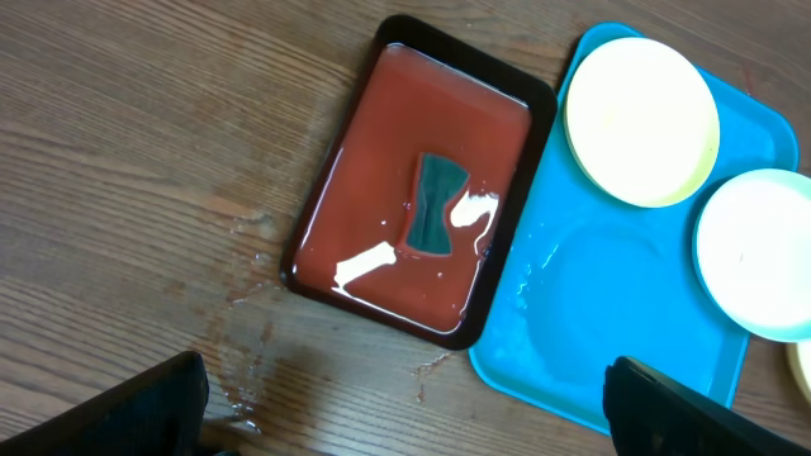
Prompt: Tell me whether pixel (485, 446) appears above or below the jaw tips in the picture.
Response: below

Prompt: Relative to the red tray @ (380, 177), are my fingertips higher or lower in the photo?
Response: lower

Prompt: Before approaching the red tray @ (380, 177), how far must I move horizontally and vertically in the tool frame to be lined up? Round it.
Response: 3 cm left, then 6 cm down

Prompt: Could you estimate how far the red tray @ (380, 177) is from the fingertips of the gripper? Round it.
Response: 31 cm

